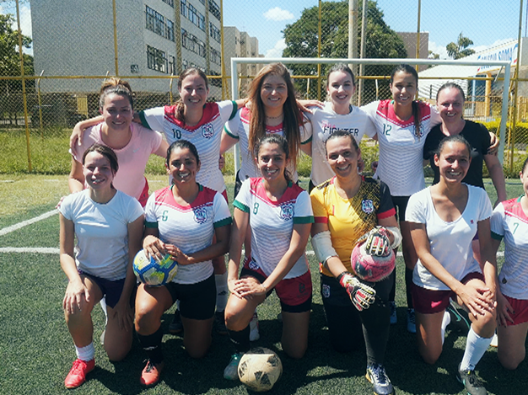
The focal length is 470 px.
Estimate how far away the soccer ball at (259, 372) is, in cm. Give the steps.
Edges: (259, 346), (259, 391)
Actual size ≈ 27.0 cm
Apparent size = 391 - 346 = 45 px
Distance = focal length × actual size / apparent size = 470 × 27.0 / 45 = 282.0 cm
